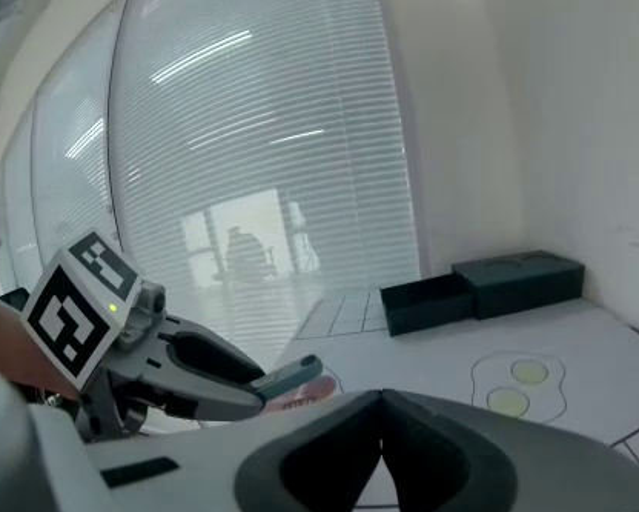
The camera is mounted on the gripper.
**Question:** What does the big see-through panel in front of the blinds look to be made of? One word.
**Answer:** glass

**Question:** does the point at <558, 212> exceed 10 centimetres in distance from the camera
Answer yes or no.
**Answer:** Yes

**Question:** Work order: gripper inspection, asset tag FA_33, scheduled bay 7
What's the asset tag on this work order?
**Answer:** FA_33

**Question:** Of the spot at pixel <295, 375> and the point at <357, 199>, which one is farther from the camera?
**Answer:** The point at <357, 199>

**Question:** Of the point at <346, 117> and the point at <504, 302>, is the latter farther from the camera? Answer yes or no.
**Answer:** No

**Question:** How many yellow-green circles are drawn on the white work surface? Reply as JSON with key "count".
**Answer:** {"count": 2}

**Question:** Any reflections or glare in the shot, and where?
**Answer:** Yes, light reflections on the window

